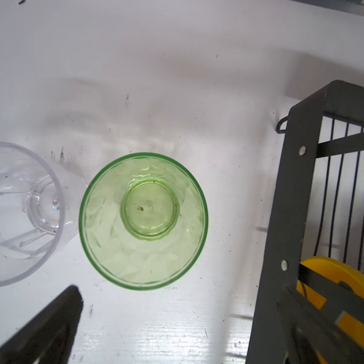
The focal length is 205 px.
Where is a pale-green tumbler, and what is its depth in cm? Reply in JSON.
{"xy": [143, 220], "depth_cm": 22.2}
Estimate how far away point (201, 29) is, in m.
0.241
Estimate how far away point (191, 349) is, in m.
0.219
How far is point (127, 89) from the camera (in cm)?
22.8
